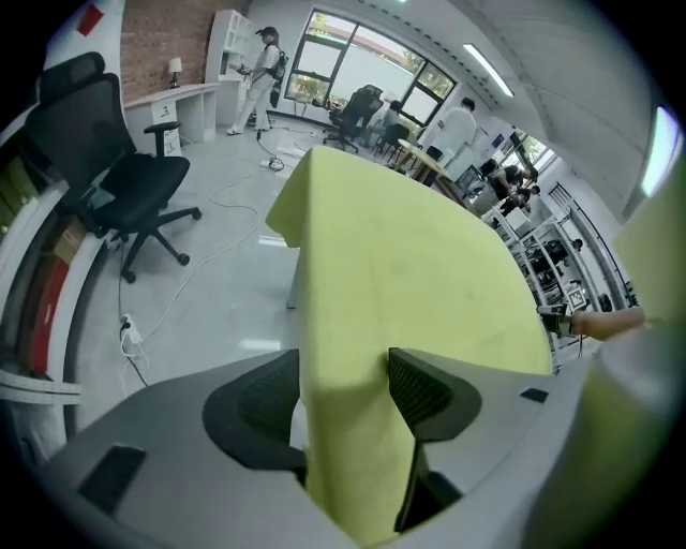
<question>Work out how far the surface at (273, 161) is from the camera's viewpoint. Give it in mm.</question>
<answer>1663 millimeters</answer>
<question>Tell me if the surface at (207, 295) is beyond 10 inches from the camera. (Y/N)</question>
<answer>Y</answer>
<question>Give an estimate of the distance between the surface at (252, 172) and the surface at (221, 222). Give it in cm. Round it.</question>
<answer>82 centimeters</answer>
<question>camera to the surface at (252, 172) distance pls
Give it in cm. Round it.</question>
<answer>148 centimeters</answer>
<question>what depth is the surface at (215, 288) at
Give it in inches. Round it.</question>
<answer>34 inches</answer>
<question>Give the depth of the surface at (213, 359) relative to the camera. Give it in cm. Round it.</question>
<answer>68 centimeters</answer>
